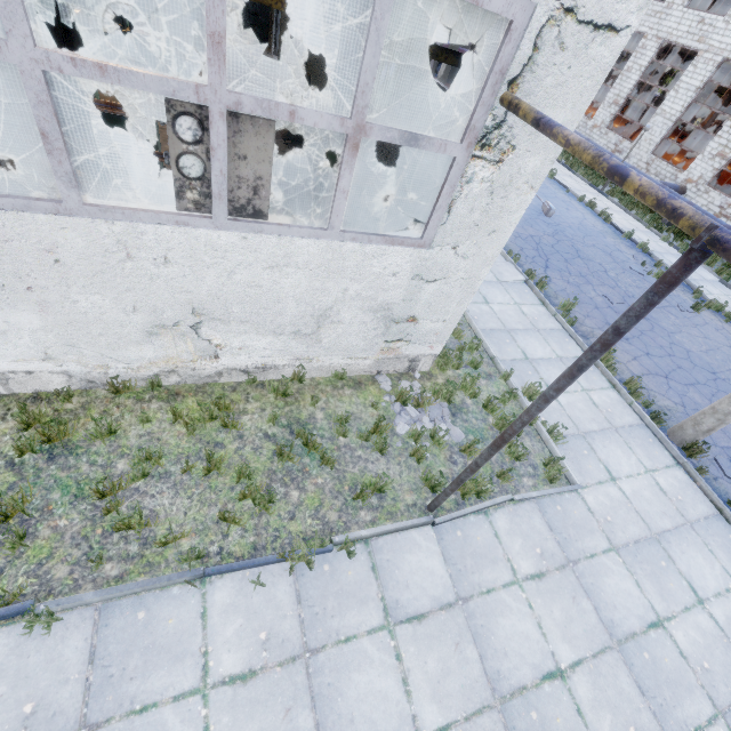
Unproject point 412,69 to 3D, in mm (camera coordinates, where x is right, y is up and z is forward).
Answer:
(935, 5848, 7211)

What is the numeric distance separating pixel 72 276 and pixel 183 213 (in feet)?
4.64

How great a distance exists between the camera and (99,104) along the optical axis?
127 inches

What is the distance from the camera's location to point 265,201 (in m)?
4.01

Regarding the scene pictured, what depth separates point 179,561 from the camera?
4.21m

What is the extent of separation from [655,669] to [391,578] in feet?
12.2

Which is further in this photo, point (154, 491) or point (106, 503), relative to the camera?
point (154, 491)

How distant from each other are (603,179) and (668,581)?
24.4 meters

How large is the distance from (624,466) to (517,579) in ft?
12.1

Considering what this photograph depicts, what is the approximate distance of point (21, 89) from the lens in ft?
9.91

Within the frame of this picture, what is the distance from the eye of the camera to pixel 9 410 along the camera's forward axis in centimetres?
479

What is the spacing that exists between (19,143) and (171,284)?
616cm

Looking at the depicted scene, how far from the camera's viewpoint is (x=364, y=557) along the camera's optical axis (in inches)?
187

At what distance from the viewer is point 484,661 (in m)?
4.36

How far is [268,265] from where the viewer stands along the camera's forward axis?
14.9 feet

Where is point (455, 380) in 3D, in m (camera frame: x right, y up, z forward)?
(1.82, -0.31, 7.43)

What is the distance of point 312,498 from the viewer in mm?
5090

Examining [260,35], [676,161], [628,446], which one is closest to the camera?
[628,446]

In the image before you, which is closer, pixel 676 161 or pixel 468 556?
pixel 468 556

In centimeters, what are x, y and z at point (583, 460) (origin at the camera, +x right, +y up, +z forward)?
(412, -181, 692)

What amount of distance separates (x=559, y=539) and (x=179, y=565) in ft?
17.6

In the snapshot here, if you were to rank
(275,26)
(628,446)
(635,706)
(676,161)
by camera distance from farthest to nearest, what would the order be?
1. (676,161)
2. (275,26)
3. (628,446)
4. (635,706)

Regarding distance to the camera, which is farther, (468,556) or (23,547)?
(468,556)
